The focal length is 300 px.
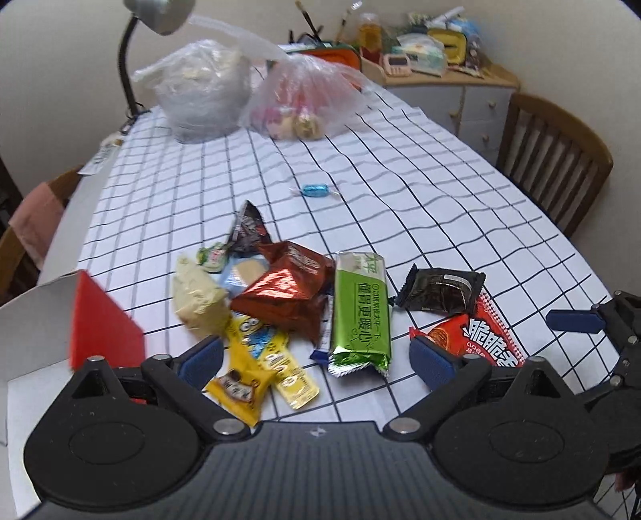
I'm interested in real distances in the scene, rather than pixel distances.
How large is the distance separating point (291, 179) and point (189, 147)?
0.278 meters

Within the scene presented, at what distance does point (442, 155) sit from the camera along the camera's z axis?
0.451 meters

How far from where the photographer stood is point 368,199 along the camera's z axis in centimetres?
38.3

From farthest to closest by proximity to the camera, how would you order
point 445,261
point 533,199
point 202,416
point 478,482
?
point 533,199 → point 445,261 → point 202,416 → point 478,482

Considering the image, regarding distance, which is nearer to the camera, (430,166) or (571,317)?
(571,317)

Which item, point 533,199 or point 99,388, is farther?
point 533,199

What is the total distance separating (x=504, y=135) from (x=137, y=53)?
1280mm

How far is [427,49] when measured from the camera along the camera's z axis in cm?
66.8

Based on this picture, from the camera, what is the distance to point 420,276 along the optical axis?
10.82 inches

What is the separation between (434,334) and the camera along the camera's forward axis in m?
0.224

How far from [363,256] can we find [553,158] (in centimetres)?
96.8

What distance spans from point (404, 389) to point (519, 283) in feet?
0.605

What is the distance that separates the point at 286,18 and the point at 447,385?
102.7 cm

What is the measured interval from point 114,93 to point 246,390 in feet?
3.163

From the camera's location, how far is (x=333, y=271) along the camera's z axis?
0.933 ft

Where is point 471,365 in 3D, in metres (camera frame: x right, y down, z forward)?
(0.050, 0.032, 0.085)

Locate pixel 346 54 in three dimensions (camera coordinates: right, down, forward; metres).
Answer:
(0.059, -0.425, 0.489)

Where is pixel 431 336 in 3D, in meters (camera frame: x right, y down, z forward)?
(0.092, 0.056, 0.224)

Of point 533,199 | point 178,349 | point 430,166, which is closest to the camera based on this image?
point 178,349

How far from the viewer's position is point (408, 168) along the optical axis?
42.5cm

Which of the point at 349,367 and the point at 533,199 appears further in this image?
the point at 533,199

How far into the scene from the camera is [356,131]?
513 millimetres

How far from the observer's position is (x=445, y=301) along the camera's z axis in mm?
255
